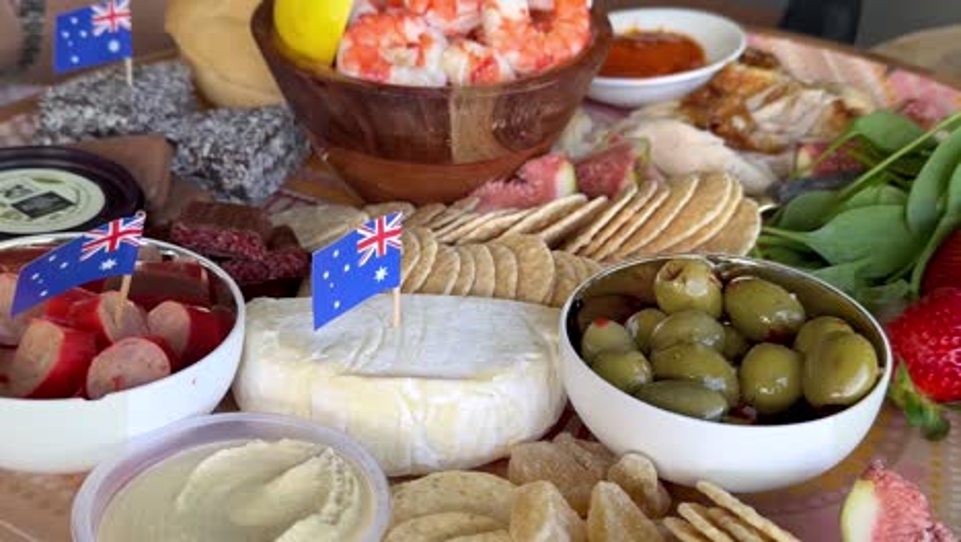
Camera-wise, the cooked prawn @ (393, 50) or the soft white cheese @ (411, 374), which is closer? It looks like the soft white cheese is nearer.
Please tell me the depth of the white ceramic bowl @ (707, 438) as seen from the camera. In cm, please. The white ceramic bowl @ (707, 438) sits about 57.7 cm away.
How far is the white bowl of olives @ (721, 370) away from the australian flag toothpick @ (81, 261) (cm)? 22.0 cm or so.
Tell me the distance from the viewpoint to pixel (534, 374). In cm, please. Close to 62.3 cm.
Estimate the distance between the camera and pixel (510, 306). In cm, please. It's about 65.7 cm away.
the depth at the white bowl of olives @ (721, 370) (cm)? Depth: 59.4 cm.
nearer the camera? pixel (134, 440) or pixel (401, 58) That's pixel (134, 440).
